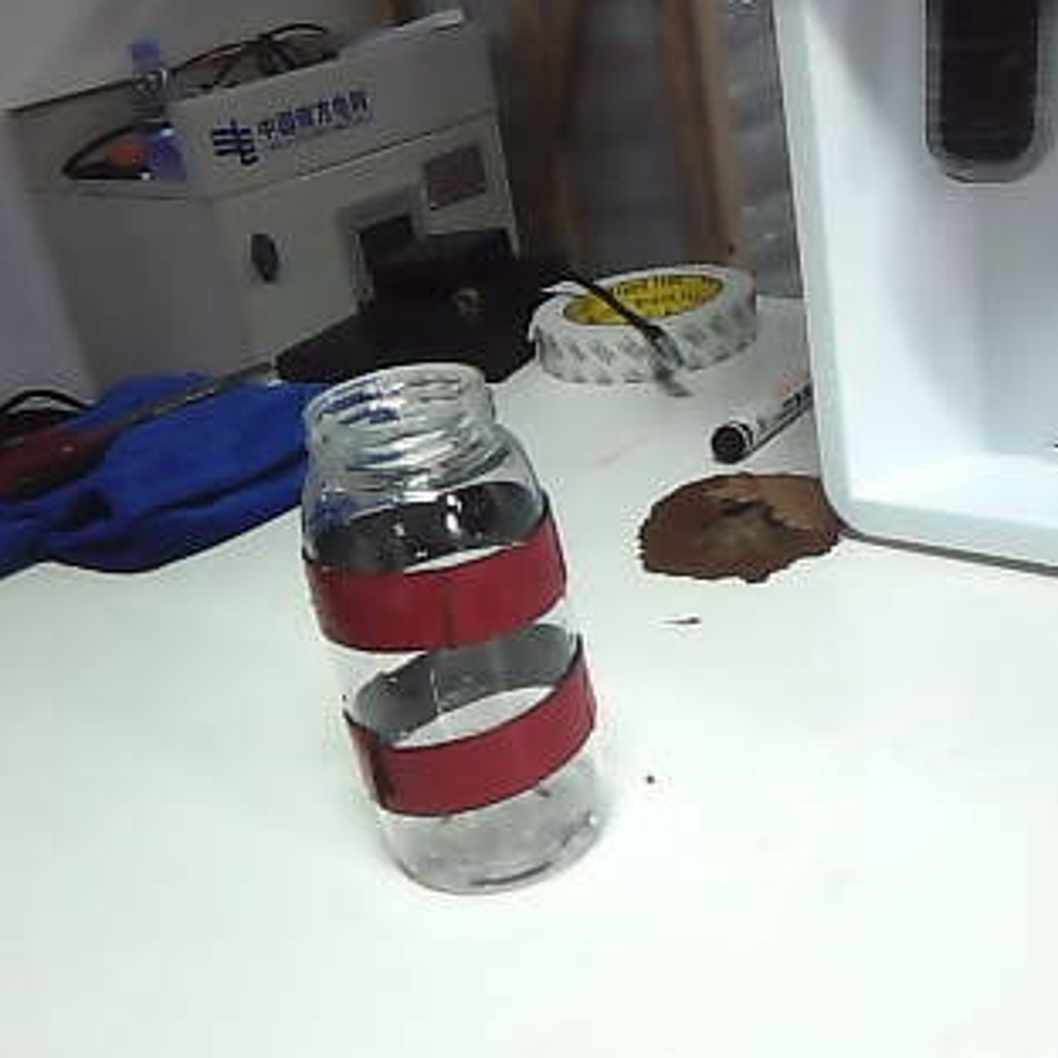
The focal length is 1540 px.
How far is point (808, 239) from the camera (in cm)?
51.5
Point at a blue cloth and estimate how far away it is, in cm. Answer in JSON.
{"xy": [198, 476], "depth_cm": 66.3}
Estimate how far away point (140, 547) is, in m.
0.65
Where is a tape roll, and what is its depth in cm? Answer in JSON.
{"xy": [703, 306], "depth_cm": 77.2}
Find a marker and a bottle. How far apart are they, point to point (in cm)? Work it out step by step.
Marker: at (754, 425), depth: about 65.8 cm
Bottle: at (425, 517), depth: about 35.8 cm
Gap across the image: about 13.0 cm
Depth gap = 65.8 - 35.8 = 30.0 cm
Distance = sqrt(gap across the image^2 + depth gap^2) = sqrt(13.0^2 + 30.0^2) = 32.7 cm
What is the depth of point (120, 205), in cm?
203.0
